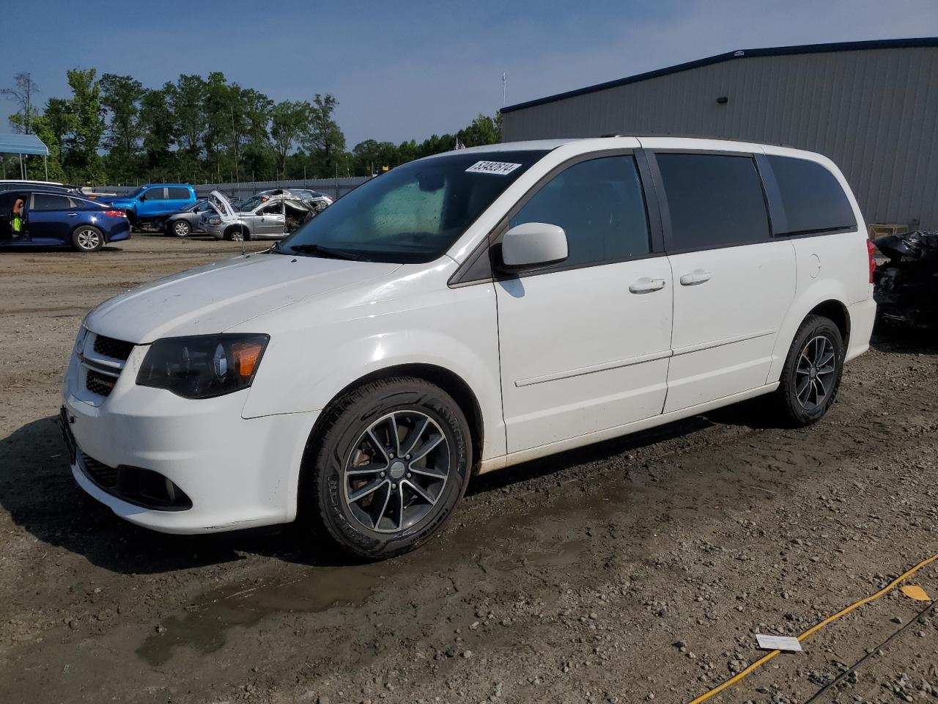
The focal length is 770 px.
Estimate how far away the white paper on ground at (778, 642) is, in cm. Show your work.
Edge pixels: (756, 641), (801, 645)
Real span ≈ 16.1 cm
Span in the image = √((801 - 756)² + (645 - 641)²) = 45 px
Distance = focal length × real span / span in the image = 770 × 16.1 / 45 = 275.5 cm
